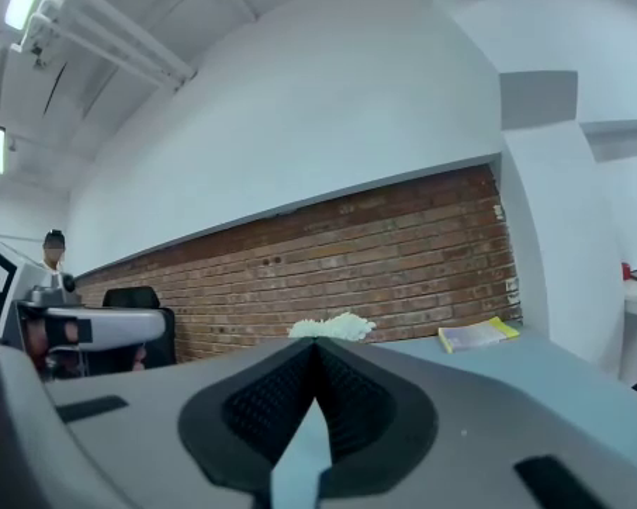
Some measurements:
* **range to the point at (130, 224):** 56.6 in
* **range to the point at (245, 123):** 40.3 in
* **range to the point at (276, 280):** 42.3 in
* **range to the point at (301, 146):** 35.2 in
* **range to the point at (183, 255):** 52.8 in
